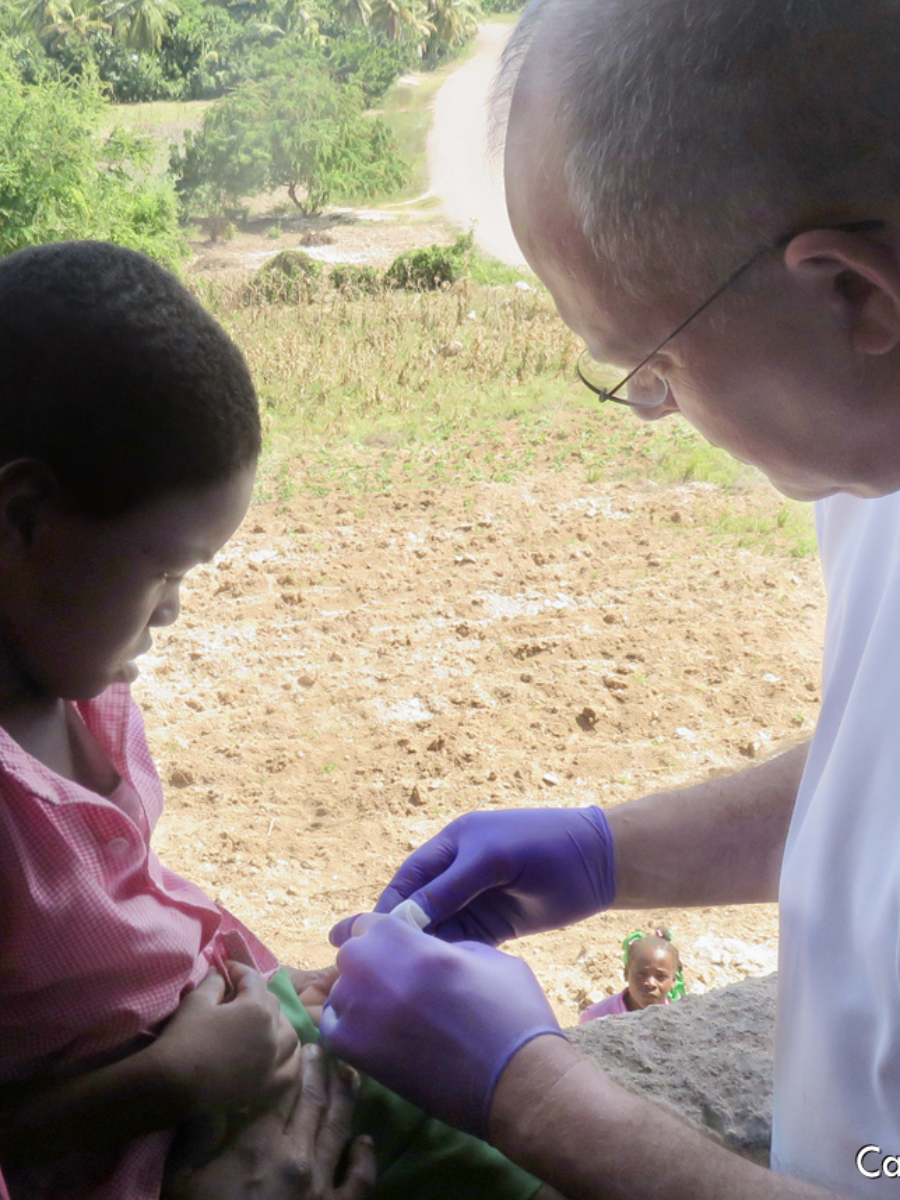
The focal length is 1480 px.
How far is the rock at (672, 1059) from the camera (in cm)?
171.0
